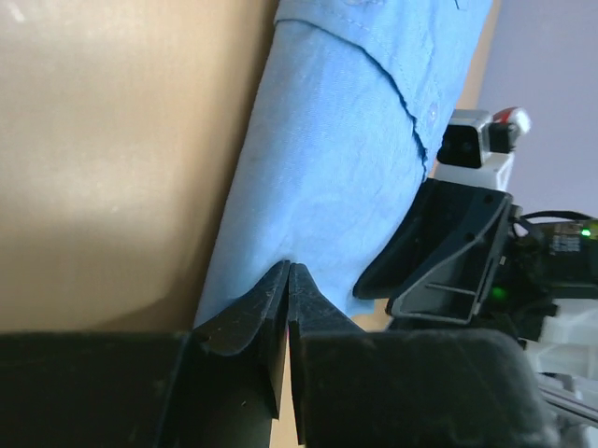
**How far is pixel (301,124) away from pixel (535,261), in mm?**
296 mm.

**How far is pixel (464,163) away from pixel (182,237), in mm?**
277 mm.

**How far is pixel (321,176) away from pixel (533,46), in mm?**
688 mm.

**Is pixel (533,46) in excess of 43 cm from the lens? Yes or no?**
Yes.

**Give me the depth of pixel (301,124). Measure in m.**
0.111 m.

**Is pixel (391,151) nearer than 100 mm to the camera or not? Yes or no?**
No.

